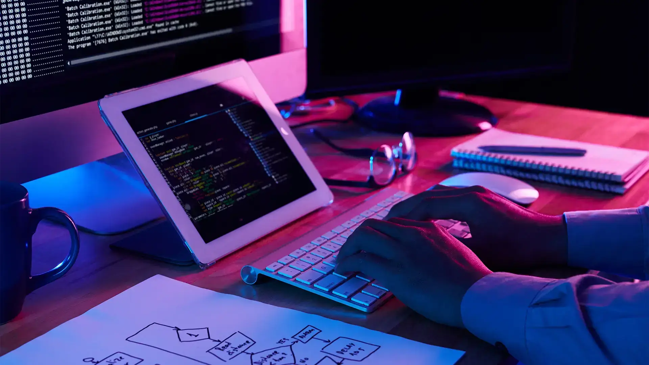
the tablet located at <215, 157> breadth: 22.1 centimetres
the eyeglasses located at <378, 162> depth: 113.2 centimetres
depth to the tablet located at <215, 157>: 97.0 centimetres
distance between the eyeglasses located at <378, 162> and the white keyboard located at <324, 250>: 24.4 centimetres
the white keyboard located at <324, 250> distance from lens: 91.6 centimetres
